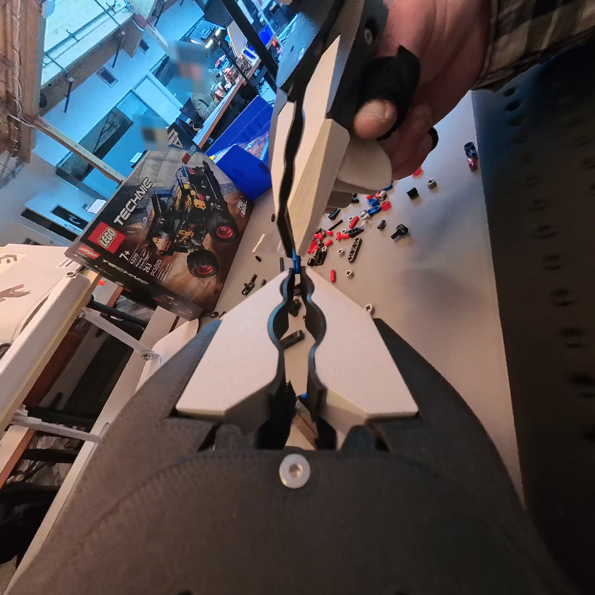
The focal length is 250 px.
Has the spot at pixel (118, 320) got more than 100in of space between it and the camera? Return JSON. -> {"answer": false}
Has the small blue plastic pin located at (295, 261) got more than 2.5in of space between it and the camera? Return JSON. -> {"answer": true}
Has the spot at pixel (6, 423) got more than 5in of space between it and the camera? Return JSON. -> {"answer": true}
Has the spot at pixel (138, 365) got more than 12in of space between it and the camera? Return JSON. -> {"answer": true}
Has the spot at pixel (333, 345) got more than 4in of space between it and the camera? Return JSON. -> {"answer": false}
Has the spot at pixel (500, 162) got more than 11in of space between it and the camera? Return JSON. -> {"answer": false}
